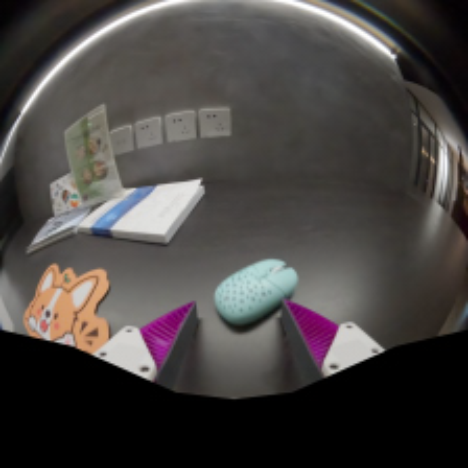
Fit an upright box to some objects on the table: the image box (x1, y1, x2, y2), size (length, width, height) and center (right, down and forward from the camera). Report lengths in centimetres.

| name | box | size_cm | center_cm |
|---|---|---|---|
| light blue computer mouse | [215, 259, 299, 326] | [9.7, 5.3, 3.6] | [2.7, 6.7, 19.8] |

